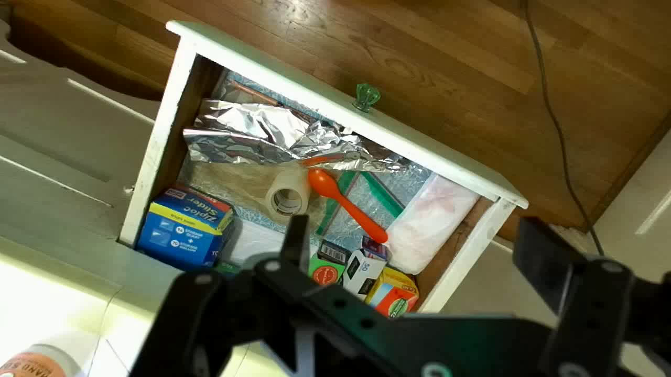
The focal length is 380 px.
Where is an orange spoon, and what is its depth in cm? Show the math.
Pixel: (322, 182)
Endpoints: (309, 169), (382, 243)
Size in the image = √((382 - 309)² + (243 - 169)²) = 104 px
Real size ≈ 15.5 cm
Distance = focal length × real size / size in the image = 380 × 15.5 / 104 = 56.6 cm
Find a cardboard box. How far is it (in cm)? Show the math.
Pixel: (392, 296)
Endpoints: (376, 283), (412, 306)
Size in the image = √((412 - 376)² + (306 - 283)²) = 43 px
Real size ≈ 6.4 cm
Distance = focal length × real size / size in the image = 380 × 6.4 / 43 = 56.6 cm
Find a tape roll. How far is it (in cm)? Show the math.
Pixel: (287, 197)
Endpoints: (265, 199), (310, 191)
Size in the image = √((310 - 265)² + (199 - 191)²) = 46 px
Real size ≈ 6.1 cm
Distance = focal length × real size / size in the image = 380 × 6.1 / 46 = 50.4 cm
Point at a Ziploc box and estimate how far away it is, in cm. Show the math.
Pixel: (187, 228)
Endpoints: (147, 213), (223, 244)
Size in the image = √((223 - 147)² + (244 - 213)²) = 82 px
Real size ≈ 10.8 cm
Distance = focal length × real size / size in the image = 380 × 10.8 / 82 = 50.0 cm
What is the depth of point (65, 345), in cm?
42.8
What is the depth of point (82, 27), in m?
1.128
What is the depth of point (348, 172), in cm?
55.0
